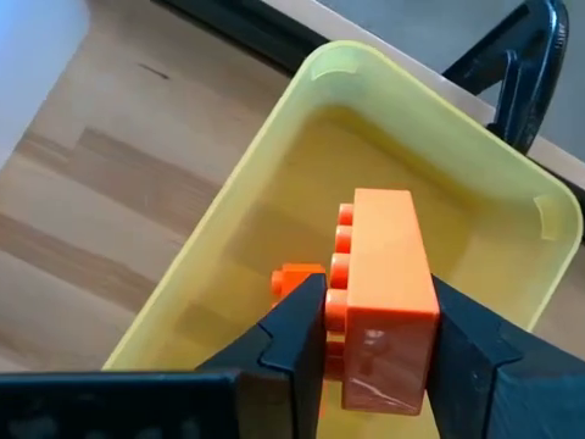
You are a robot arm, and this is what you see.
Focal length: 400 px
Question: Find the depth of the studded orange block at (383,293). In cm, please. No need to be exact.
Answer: ~8 centimetres

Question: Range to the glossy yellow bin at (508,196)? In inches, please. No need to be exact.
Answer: ~7 inches

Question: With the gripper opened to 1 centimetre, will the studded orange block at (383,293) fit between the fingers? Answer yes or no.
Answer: No

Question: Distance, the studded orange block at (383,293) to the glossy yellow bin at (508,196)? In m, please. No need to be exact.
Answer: ~0.12 metres

